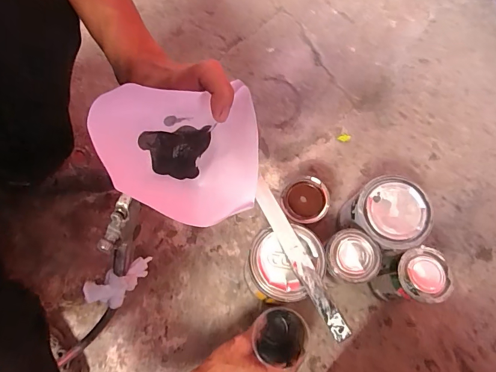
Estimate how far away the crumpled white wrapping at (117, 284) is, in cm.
47.9
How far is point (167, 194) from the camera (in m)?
0.228
